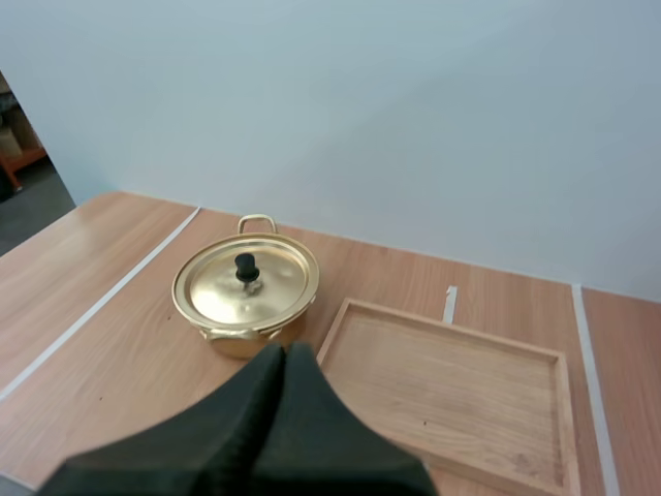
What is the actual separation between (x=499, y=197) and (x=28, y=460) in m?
0.57

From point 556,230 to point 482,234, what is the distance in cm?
8.8

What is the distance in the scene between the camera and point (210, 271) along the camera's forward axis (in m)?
0.43

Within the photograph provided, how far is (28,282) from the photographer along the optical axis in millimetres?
515

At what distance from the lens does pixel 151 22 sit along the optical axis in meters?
0.52

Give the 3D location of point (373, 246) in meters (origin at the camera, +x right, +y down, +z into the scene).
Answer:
(0.054, -0.006, 0.548)

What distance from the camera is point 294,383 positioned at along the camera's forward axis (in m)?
0.09

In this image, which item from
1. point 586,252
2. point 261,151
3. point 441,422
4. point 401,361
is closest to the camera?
point 441,422

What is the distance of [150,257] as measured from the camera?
54.3 cm

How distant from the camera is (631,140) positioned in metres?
0.43

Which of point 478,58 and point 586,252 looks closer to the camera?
point 478,58

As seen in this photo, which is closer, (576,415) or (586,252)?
(576,415)

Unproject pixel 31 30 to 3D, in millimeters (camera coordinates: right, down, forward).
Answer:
(-441, -322, 583)

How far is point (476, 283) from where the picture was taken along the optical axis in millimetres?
495

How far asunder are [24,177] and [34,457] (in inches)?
79.34

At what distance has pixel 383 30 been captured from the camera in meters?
0.44

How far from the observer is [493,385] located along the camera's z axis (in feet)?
1.29

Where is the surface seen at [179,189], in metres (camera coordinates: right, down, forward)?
(-0.262, -0.104, 0.679)

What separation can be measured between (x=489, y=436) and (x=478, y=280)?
0.20 metres

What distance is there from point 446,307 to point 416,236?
0.459 ft

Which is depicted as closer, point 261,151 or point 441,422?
point 441,422

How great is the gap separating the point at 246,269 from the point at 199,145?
0.30 metres

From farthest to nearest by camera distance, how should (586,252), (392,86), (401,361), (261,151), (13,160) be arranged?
(13,160) → (261,151) → (586,252) → (392,86) → (401,361)
